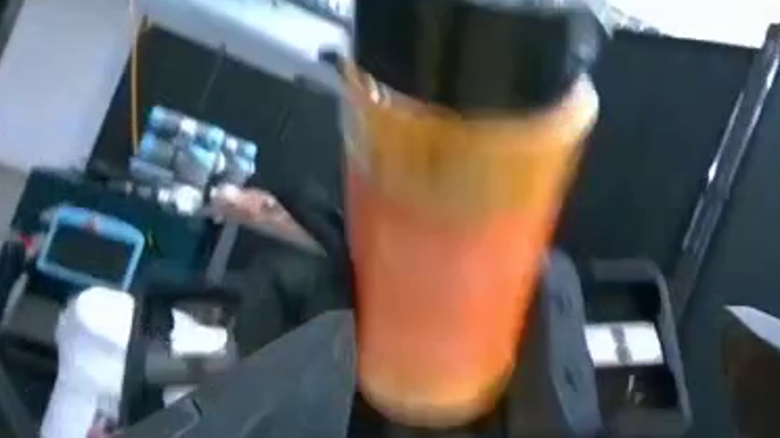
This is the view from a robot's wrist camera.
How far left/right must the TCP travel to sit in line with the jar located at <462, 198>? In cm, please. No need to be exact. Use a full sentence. Measured left/right from the fingertips, the jar located at <462, 198> sits 1 cm to the left.
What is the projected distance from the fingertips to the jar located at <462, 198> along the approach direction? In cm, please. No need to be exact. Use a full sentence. The jar located at <462, 198> lies ahead of the gripper tips, along the gripper axis, by 4 cm.
